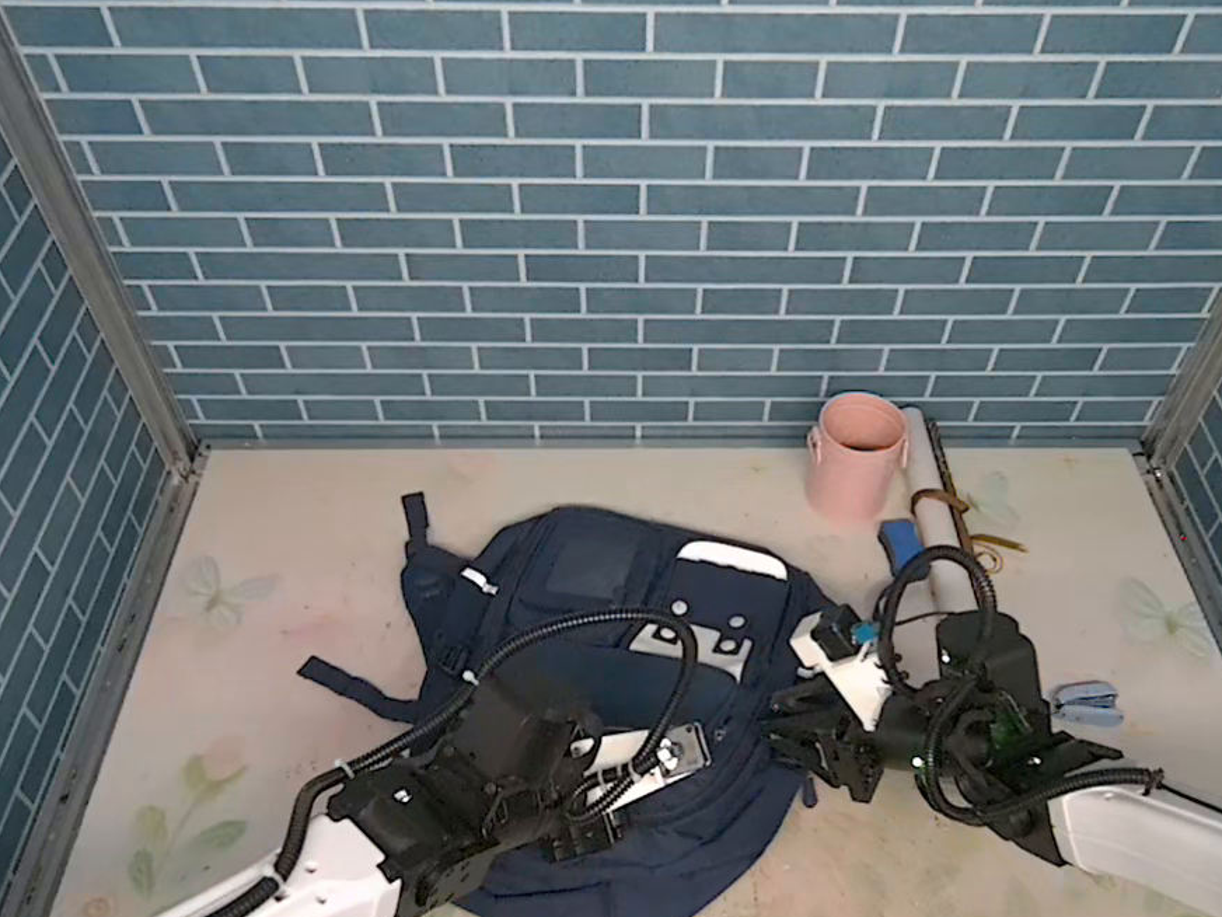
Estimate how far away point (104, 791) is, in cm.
95.3
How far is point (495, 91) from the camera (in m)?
0.93
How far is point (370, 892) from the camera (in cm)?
53.9
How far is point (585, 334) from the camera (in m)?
1.15
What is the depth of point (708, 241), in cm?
105.4
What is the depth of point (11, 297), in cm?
94.5
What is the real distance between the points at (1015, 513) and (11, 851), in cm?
108.6
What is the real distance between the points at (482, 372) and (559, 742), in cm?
65.6
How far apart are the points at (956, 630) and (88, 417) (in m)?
0.89
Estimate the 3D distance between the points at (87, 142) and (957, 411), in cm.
97.0
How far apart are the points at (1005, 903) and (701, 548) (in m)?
0.44
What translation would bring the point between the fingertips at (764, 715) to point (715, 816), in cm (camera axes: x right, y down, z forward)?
-4.4, 7.5, -3.3
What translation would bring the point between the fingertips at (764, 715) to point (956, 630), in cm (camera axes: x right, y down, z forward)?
12.0, -8.3, -12.9
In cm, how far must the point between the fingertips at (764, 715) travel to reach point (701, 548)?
25.9
